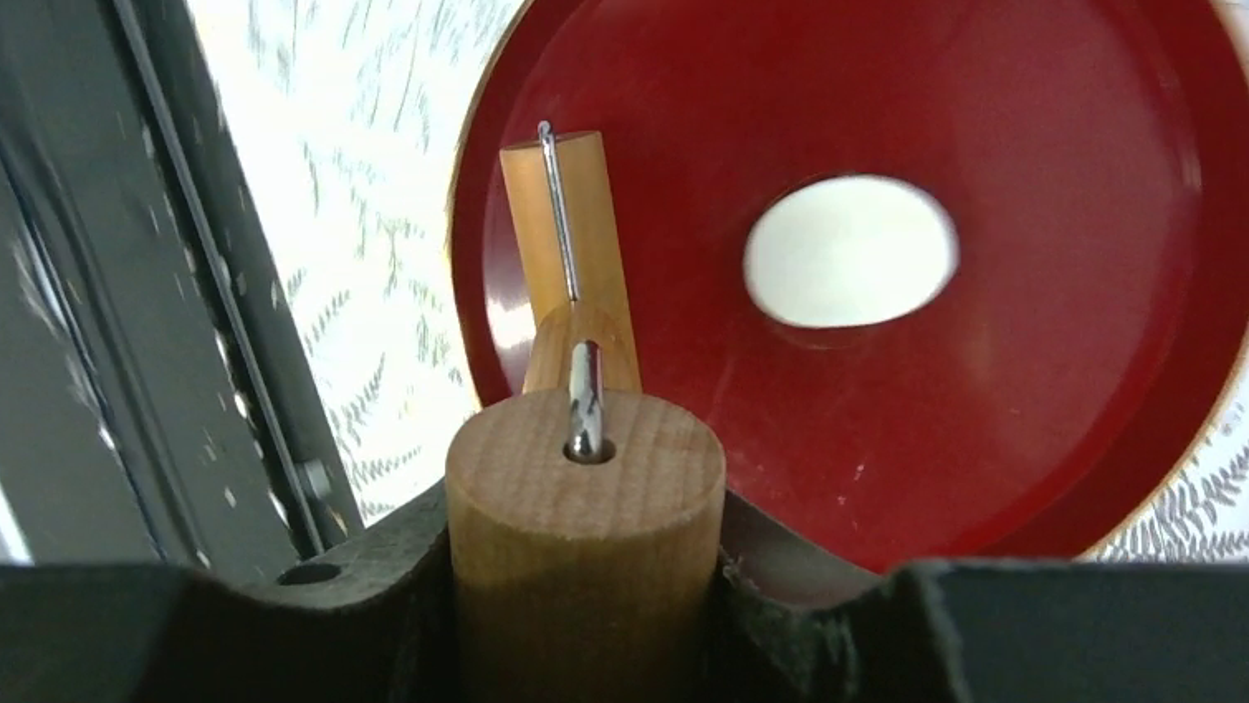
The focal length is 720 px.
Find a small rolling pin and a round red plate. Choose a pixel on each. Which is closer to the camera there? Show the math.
Small rolling pin: at (584, 467), depth: about 8.5 cm
Round red plate: at (1008, 75), depth: about 27.4 cm
Comparison: 8.5 < 27.4
Answer: small rolling pin
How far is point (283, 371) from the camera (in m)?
0.306
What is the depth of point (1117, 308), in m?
0.287
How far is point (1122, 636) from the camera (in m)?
0.032
